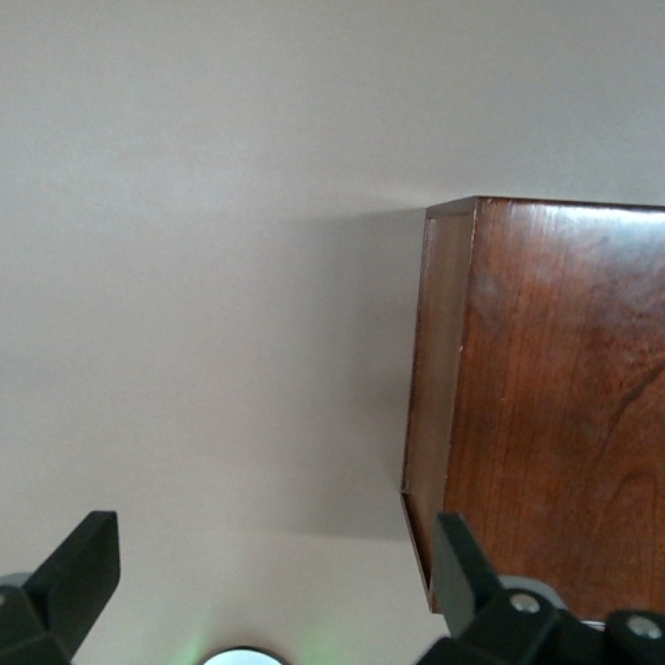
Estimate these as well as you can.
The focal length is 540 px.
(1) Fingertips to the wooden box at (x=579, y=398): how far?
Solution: 331 mm away.
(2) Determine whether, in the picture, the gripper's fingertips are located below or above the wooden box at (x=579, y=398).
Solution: The gripper's fingertips appear below the wooden box at (x=579, y=398) in the picture.
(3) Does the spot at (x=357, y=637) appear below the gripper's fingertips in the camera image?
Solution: Yes.
